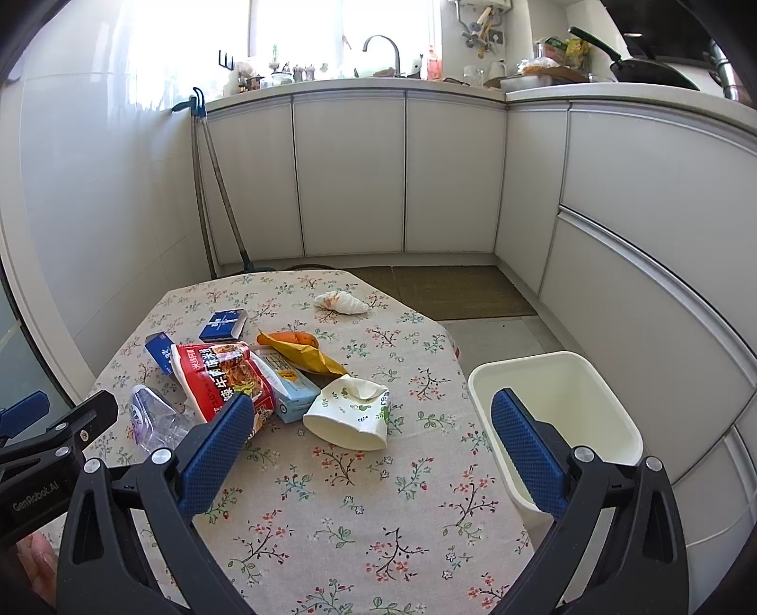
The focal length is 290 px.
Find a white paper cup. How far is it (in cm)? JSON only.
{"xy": [348, 415], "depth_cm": 28.6}
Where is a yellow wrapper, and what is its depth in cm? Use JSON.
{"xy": [308, 357], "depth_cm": 33.2}
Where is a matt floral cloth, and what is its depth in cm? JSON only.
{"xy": [311, 526], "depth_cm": 21.2}
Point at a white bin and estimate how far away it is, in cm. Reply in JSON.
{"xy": [561, 387], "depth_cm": 40.2}
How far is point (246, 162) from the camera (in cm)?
91.0
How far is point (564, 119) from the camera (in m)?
0.55
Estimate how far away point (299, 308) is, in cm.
50.4
